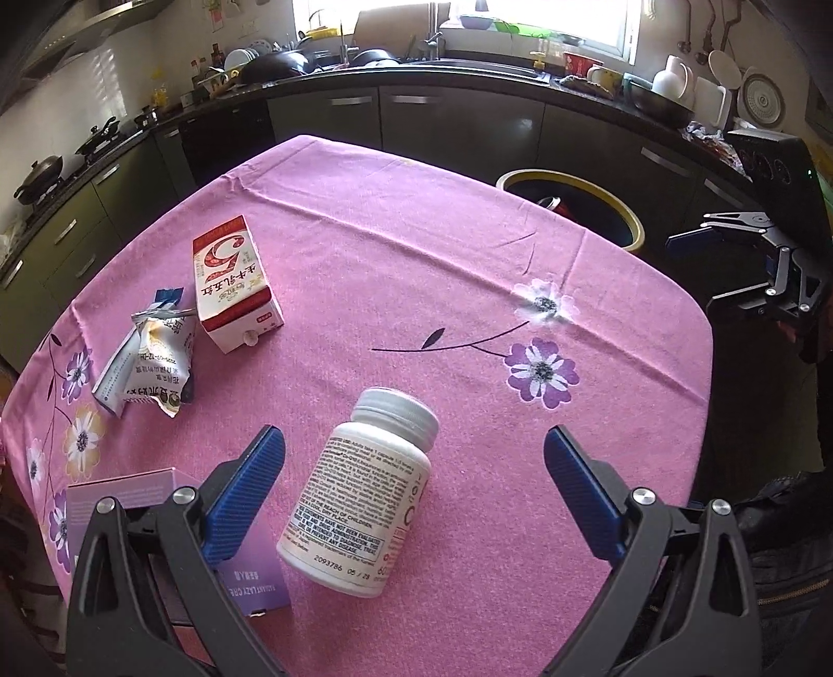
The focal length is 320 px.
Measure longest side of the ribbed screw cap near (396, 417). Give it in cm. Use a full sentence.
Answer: Along its longest axis, the ribbed screw cap near (396, 417) measures 4 cm.
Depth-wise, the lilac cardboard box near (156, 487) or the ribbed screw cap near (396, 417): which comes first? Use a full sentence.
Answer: Looking at the lilac cardboard box near (156, 487) and the ribbed screw cap near (396, 417), what sits nearer the lens is the lilac cardboard box.
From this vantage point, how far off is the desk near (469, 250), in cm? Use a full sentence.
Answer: The desk near (469, 250) appears at a camera distance of 25 cm.
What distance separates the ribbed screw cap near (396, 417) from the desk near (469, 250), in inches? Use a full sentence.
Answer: Between the ribbed screw cap near (396, 417) and the desk near (469, 250), the distance is 7 in.
